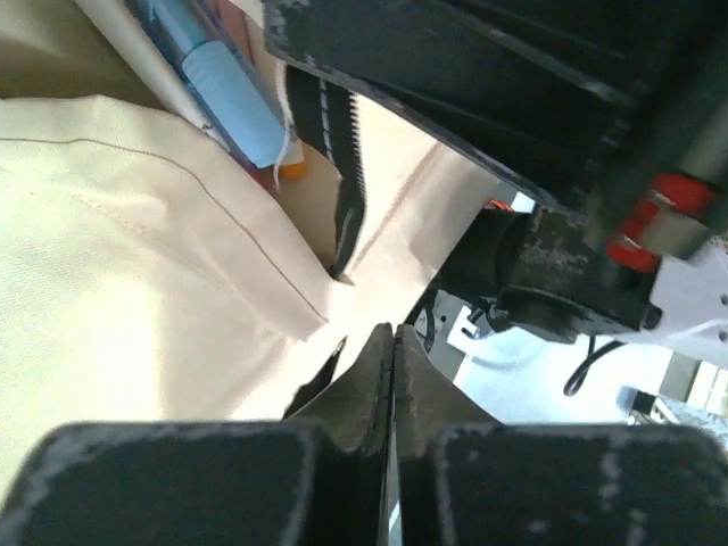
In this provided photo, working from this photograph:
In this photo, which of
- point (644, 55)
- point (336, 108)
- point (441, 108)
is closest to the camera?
point (644, 55)

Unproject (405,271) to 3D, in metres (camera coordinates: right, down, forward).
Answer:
(0.024, -0.001, 0.281)

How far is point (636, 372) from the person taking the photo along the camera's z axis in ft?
2.056

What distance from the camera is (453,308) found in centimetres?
37.9

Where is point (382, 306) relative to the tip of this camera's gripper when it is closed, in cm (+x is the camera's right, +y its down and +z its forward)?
(0.2, 0.1, 13.6)

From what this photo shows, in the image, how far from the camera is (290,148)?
211 mm

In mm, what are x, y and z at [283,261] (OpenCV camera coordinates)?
(-34, -5, 210)

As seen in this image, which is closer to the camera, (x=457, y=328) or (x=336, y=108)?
(x=336, y=108)

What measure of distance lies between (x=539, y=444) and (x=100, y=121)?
0.626 ft

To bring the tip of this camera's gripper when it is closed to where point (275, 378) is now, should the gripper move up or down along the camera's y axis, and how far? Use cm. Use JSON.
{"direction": "down", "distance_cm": 3.4}

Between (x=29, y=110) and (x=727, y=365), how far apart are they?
328 mm

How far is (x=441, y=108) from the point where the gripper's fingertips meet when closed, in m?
0.071

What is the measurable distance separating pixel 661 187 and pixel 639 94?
0.016 meters

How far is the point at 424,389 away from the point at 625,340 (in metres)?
0.209

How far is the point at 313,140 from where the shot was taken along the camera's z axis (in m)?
0.133

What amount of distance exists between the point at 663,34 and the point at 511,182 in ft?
0.120

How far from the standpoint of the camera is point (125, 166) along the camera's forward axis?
19.8cm

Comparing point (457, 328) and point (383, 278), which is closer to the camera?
point (383, 278)

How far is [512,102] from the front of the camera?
3.73 inches

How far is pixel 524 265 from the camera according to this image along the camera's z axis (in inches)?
10.20

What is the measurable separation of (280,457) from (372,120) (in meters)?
0.217

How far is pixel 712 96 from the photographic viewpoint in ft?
0.218

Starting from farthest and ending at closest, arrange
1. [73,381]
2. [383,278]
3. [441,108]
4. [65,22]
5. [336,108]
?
[383,278] > [73,381] > [65,22] > [336,108] > [441,108]

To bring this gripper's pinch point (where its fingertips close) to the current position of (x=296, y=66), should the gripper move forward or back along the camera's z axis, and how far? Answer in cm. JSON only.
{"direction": "back", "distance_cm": 3.5}

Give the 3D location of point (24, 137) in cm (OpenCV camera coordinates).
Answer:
(-11.1, -4.5, 16.8)

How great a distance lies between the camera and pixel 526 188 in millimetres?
99

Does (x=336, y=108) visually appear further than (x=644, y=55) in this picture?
Yes
